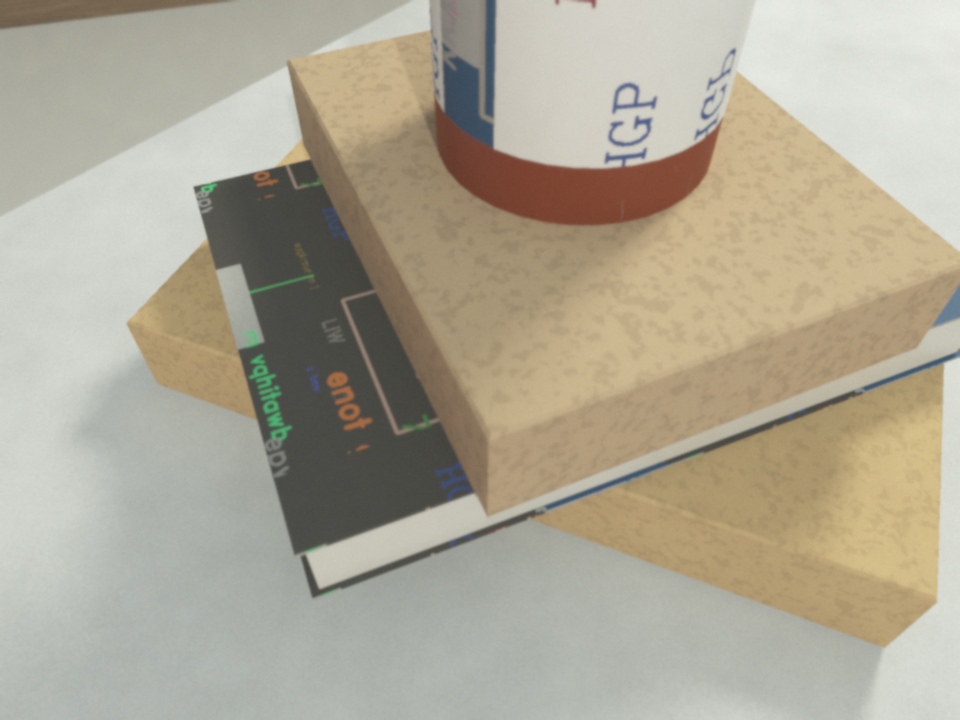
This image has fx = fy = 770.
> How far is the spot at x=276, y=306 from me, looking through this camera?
189 millimetres
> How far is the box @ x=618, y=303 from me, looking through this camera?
151 millimetres
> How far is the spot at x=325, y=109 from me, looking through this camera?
194 millimetres
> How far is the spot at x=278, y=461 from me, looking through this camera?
160 millimetres
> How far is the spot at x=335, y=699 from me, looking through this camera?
179 millimetres
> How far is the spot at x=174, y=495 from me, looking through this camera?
213 millimetres
